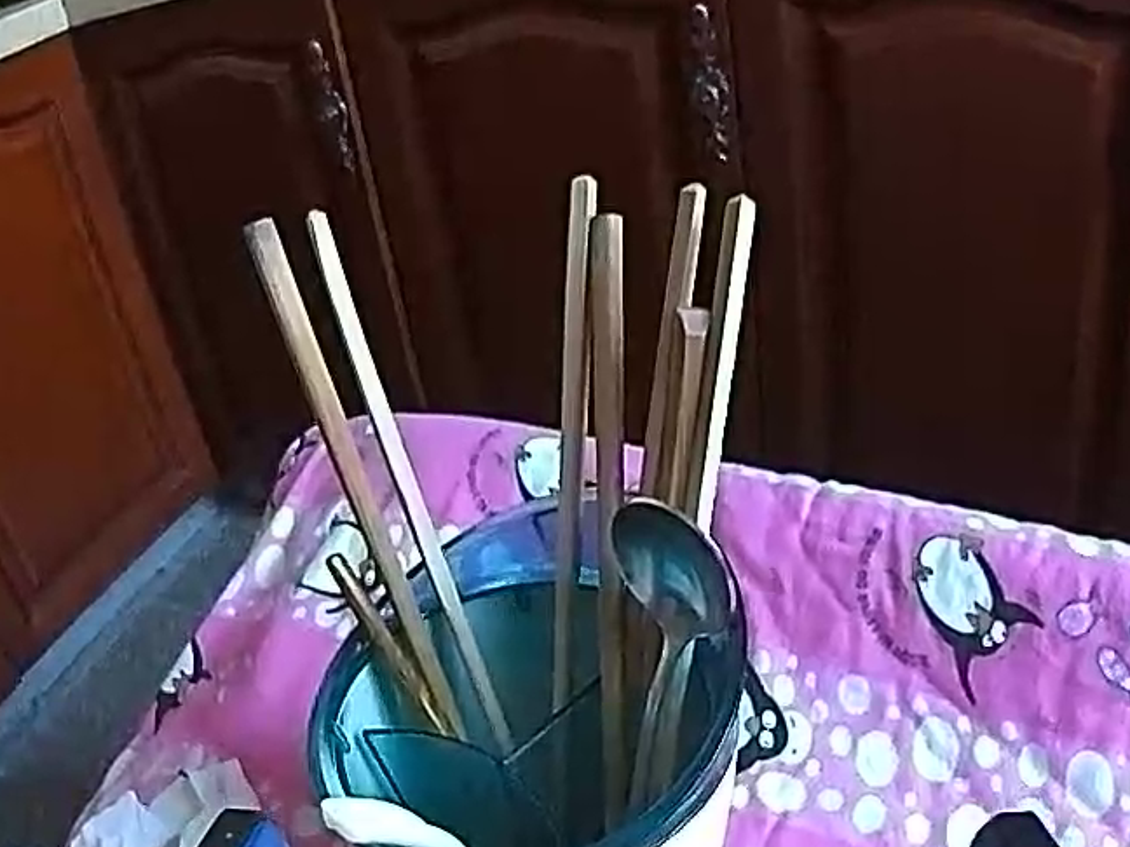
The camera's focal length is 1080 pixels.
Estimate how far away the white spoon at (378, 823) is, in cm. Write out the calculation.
Actual size: about 3.5 cm
Endpoints: (321, 812), (459, 840)
Size in the image = sqrt((459 - 321)^2 + (840 - 812)^2) = 141 px
Distance from the camera = focal length * actual size / size in the image = 1080 * 3.5 / 141 = 26.8 cm
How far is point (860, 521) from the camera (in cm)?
43.2
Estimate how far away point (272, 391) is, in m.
1.336
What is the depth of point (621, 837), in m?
0.253
